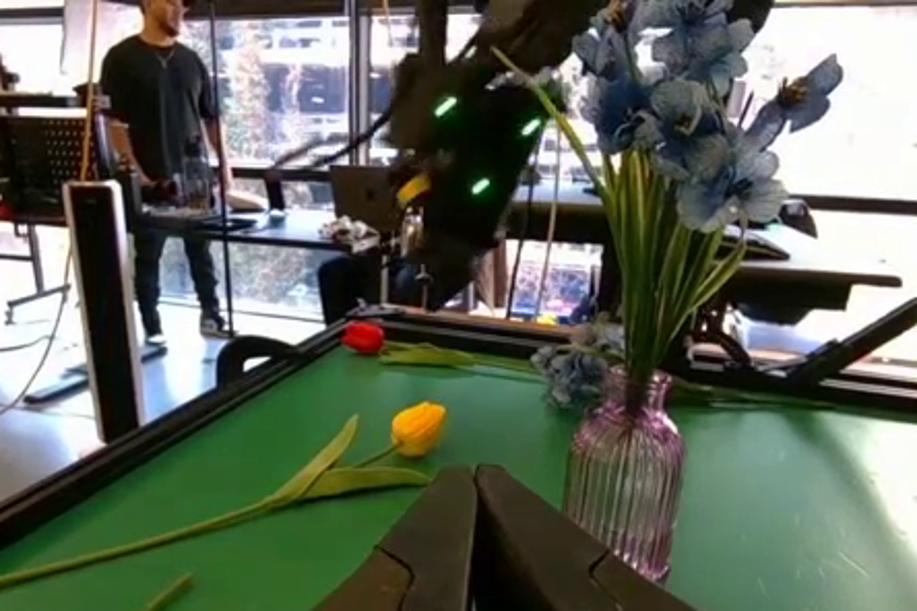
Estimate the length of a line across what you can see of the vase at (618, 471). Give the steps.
Actual size: about 5.7 cm
Edges: (569, 464), (680, 480)
Size in the image = sqrt((680 - 569)^2 + (480 - 464)^2) = 112 px
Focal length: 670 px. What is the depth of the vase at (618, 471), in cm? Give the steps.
Distance from the camera = focal length * actual size / size in the image = 670 * 5.7 / 112 = 34.1 cm
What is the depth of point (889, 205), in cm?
235.2
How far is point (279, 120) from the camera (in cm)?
329.8
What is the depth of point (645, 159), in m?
0.281
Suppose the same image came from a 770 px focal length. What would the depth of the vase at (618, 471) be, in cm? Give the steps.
Distance from the camera = focal length * actual size / size in the image = 770 * 5.7 / 112 = 39.2 cm
